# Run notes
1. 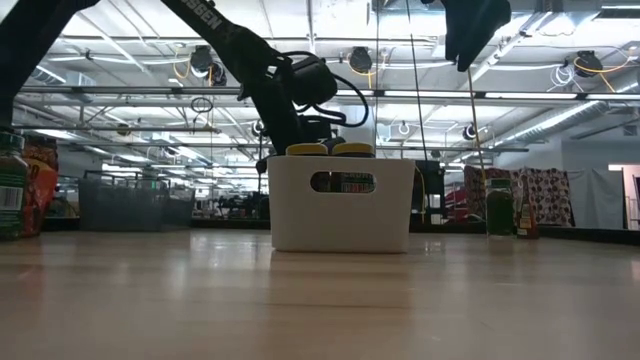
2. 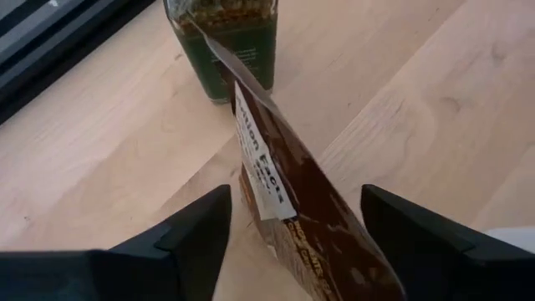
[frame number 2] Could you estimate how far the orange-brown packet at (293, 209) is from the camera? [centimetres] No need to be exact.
5 cm
